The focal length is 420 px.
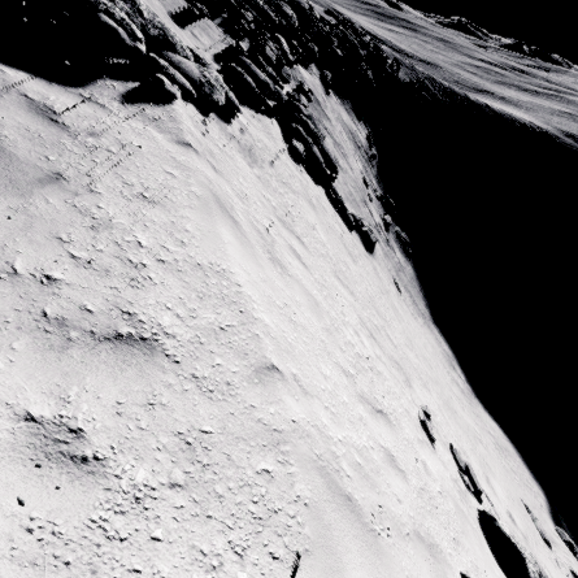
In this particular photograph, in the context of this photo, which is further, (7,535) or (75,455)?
(75,455)

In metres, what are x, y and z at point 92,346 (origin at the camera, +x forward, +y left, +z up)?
(3.58, 1.57, -0.45)

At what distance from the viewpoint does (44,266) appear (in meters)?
3.82

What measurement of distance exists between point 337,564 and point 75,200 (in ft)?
14.0

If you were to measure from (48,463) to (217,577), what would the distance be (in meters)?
1.32

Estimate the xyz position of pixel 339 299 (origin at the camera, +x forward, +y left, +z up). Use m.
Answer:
(9.41, -1.19, -0.20)

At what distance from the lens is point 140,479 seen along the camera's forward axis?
309cm

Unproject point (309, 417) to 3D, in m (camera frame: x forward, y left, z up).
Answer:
(4.62, -0.25, -1.39)

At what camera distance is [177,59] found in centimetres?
848

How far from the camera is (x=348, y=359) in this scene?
744 centimetres

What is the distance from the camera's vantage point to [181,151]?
6561mm

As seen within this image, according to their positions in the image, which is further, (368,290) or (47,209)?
(368,290)

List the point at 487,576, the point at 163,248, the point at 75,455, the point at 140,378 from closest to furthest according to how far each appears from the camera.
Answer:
the point at 75,455, the point at 140,378, the point at 163,248, the point at 487,576

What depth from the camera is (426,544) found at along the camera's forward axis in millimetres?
5424

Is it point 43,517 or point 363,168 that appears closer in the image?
point 43,517

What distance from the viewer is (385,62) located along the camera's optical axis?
112ft

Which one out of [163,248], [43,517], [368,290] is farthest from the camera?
[368,290]

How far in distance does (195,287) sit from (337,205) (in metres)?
11.9

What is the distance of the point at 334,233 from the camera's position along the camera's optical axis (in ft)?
42.5

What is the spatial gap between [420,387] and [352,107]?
19.1m

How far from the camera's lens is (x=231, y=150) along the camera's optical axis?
9002mm

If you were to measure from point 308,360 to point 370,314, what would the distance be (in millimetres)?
6399

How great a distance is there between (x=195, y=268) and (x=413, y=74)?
4157 centimetres
